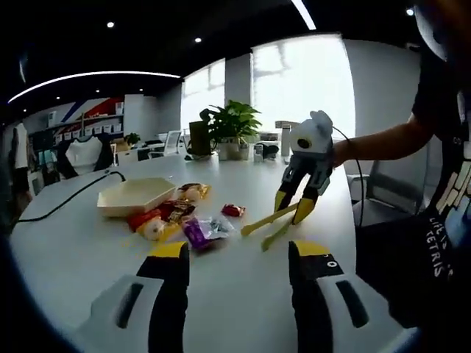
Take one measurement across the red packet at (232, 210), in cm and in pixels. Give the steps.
Real size ≈ 4.0 cm
Endpoints: (222, 208), (243, 213)
Size in pixels = √((243 − 222)² + (213 − 208)²) = 22 px
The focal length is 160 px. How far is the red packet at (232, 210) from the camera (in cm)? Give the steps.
Depth = focal length × real size ÷ size in pixels = 160 × 4.0 ÷ 22 = 29.1 cm
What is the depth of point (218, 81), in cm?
284.8
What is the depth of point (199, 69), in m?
3.01
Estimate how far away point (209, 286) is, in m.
0.12
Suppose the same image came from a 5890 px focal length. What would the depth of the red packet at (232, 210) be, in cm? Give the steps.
Depth = focal length × real size ÷ size in pixels = 5890 × 4.0 ÷ 22 = 1070.9 cm
